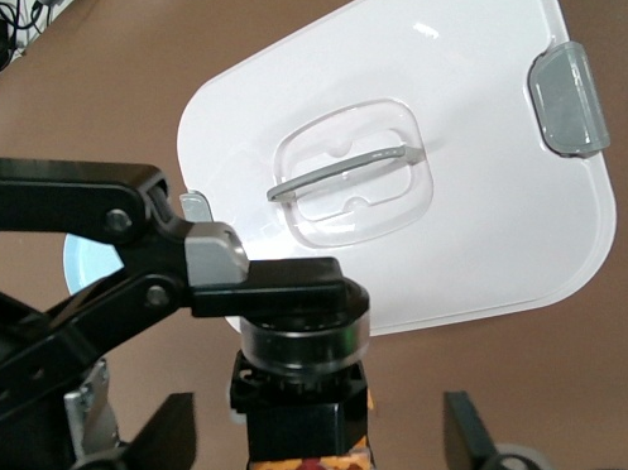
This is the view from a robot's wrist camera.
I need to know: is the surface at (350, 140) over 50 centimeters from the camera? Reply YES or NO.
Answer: NO
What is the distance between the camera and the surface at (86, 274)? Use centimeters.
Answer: About 80 centimeters
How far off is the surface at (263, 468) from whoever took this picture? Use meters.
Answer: About 0.23 meters
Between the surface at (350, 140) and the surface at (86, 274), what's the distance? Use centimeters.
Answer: About 60 centimeters
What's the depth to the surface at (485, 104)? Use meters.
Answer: About 0.30 meters
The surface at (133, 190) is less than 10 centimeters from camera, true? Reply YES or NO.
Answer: NO
